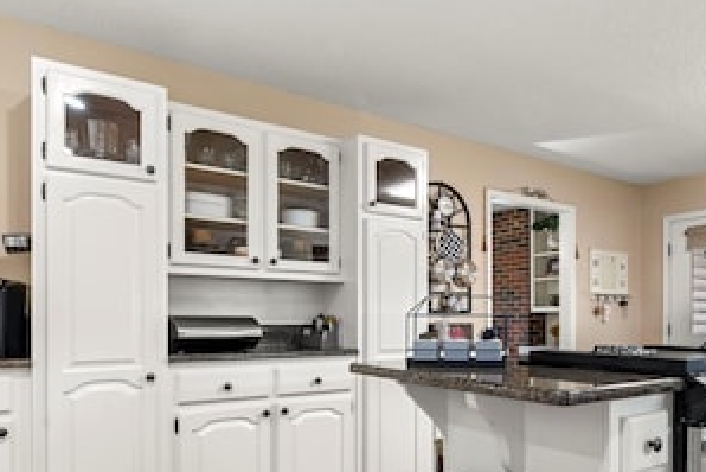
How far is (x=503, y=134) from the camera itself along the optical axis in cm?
433

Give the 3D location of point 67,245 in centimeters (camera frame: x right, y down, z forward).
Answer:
(-112, 7, 275)

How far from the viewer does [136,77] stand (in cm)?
343

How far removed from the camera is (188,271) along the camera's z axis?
10.4ft

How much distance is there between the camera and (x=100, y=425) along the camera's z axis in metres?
2.67

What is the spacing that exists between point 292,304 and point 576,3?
2.24 m

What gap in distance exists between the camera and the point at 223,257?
10.8 ft

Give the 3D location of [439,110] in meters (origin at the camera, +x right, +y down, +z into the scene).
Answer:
(0.60, -0.79, 3.96)

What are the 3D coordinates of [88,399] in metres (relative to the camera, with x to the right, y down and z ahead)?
(-1.06, 0.71, 2.67)

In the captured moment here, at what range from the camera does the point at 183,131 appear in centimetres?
324

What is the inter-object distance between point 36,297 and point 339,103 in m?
2.05

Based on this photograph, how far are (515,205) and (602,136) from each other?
89 centimetres

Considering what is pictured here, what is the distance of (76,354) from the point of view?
8.83 feet

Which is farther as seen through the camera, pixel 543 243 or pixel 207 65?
pixel 543 243

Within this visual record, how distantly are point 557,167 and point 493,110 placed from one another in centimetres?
143

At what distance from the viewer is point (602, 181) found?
208 inches

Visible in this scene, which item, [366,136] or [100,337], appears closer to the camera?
[100,337]

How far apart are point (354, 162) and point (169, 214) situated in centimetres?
101

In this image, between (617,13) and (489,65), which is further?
(489,65)

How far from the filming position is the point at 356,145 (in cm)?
353

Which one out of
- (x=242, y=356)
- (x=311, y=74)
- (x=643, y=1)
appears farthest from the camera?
(x=311, y=74)

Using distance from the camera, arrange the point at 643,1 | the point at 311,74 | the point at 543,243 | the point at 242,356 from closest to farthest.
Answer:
the point at 643,1, the point at 242,356, the point at 311,74, the point at 543,243

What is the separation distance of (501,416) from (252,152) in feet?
7.38
